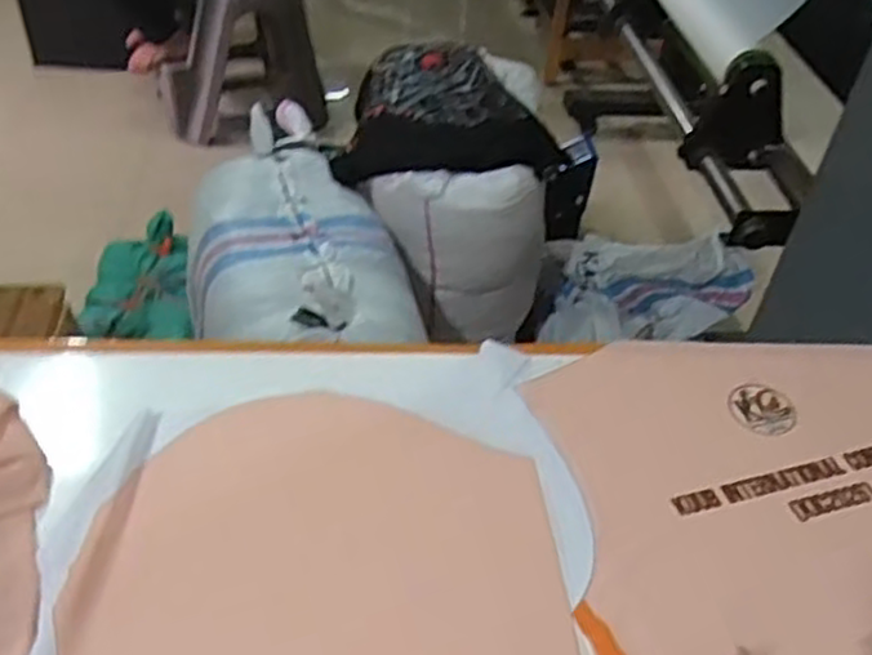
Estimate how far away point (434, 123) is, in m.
1.512
